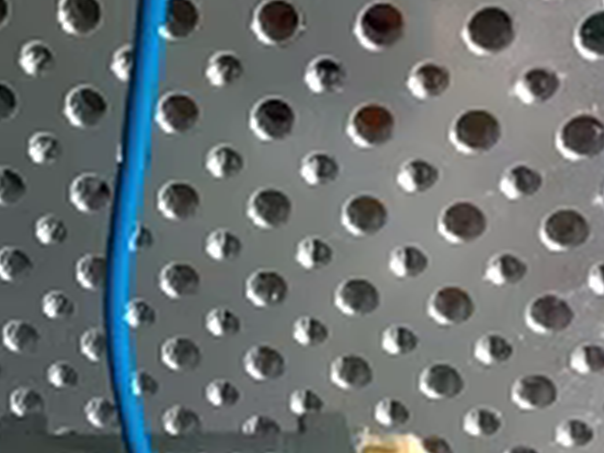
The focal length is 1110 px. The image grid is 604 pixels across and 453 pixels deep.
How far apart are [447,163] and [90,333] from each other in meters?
0.09

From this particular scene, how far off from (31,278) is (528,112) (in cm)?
11.6

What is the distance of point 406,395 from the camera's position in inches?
10.16

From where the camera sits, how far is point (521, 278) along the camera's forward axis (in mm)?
243

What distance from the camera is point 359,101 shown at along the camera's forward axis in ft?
0.75

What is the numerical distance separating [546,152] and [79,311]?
0.360 ft

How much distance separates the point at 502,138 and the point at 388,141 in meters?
0.02

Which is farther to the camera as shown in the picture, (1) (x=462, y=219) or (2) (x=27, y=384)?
(2) (x=27, y=384)

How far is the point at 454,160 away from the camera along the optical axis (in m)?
0.23

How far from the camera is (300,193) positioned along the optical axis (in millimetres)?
238

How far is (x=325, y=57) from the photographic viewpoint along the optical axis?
0.22 meters

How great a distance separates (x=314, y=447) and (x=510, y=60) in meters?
0.12

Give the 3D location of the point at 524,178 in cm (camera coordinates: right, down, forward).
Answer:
(4.5, -0.9, 23.6)

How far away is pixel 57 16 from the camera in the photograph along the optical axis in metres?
0.23

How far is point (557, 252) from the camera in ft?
0.79

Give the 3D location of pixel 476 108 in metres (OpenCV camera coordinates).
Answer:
(0.034, -0.023, 0.227)

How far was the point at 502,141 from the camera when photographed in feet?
0.75

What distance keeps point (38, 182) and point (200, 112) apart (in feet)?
0.14

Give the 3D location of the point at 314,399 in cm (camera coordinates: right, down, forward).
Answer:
(0.3, 4.1, 26.5)
